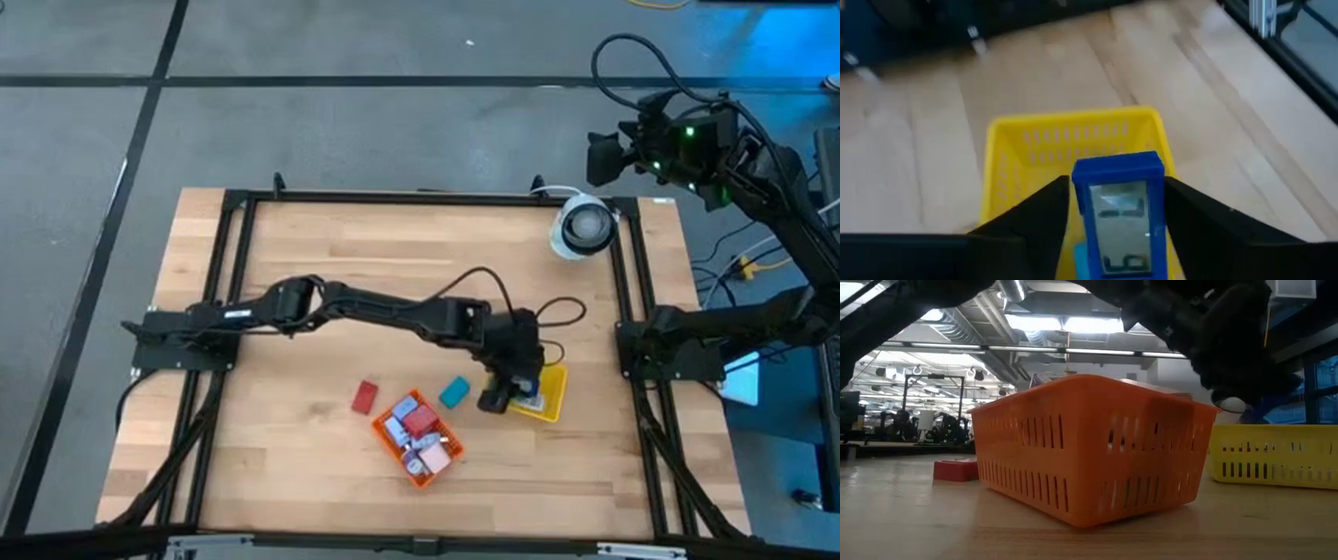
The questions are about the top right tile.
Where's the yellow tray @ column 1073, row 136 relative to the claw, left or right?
The side of the gripper that the yellow tray @ column 1073, row 136 is on is the left.
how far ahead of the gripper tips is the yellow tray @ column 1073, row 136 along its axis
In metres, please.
Along where the gripper points, the separation between its tips and the yellow tray @ column 1073, row 136 is 0.074 m.
